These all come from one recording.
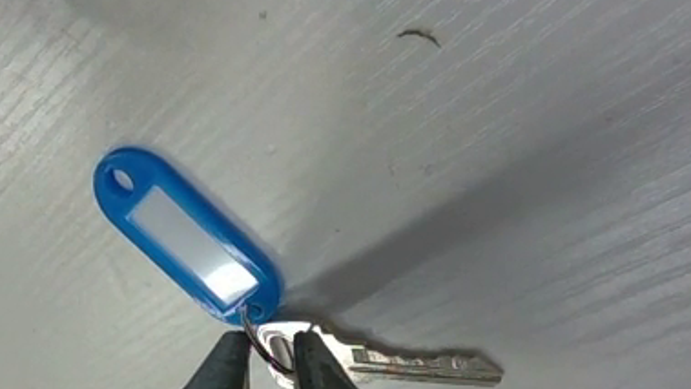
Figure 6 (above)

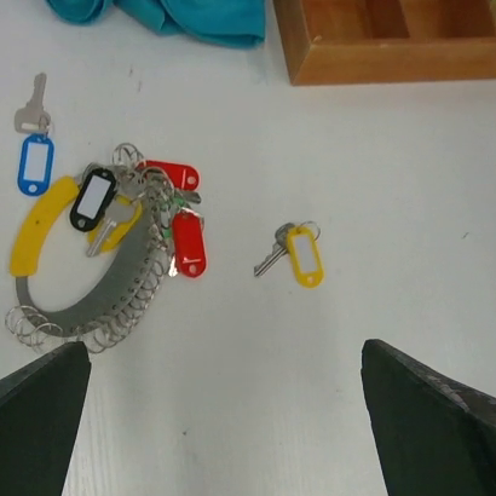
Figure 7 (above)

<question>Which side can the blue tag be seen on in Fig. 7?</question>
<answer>Left</answer>
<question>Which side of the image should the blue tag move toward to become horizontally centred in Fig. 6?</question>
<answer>Right</answer>
